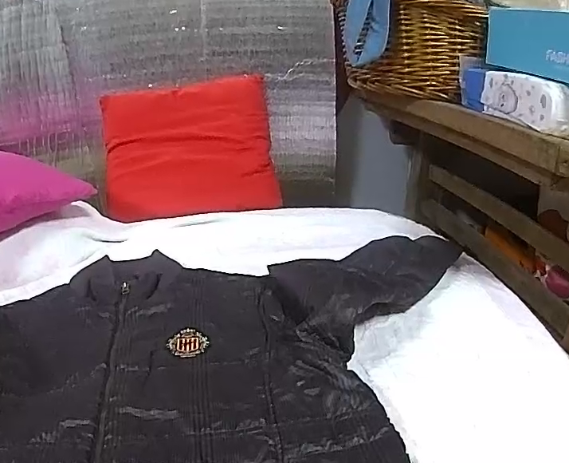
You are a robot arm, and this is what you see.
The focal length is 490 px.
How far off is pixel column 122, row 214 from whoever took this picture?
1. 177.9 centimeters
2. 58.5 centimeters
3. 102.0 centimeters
3
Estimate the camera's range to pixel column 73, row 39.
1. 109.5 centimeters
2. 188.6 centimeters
1
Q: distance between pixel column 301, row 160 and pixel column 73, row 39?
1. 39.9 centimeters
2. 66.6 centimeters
2
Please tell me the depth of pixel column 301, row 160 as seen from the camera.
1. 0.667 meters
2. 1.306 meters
2
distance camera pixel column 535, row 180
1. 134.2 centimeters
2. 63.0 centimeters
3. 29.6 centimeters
2
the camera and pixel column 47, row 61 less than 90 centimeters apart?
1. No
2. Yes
1
